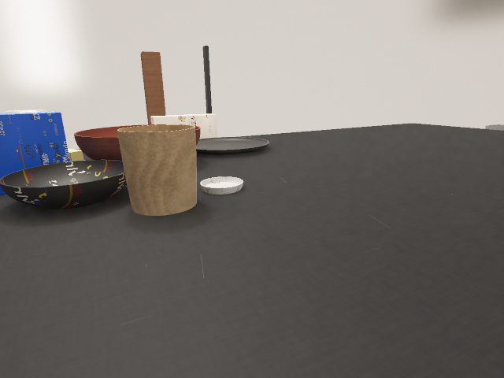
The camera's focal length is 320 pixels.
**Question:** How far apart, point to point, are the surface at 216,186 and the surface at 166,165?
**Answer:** 0.132 metres

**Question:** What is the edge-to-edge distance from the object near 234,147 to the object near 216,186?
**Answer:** 0.204 metres

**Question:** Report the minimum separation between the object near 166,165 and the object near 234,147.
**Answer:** 0.263 metres

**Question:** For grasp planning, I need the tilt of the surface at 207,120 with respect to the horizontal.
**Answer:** 90 deg

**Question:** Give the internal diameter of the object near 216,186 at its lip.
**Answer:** 0.060 metres

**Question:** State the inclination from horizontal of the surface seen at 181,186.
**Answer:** 87 deg

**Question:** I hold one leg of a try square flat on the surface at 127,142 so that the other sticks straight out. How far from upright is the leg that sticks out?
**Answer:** 89 deg

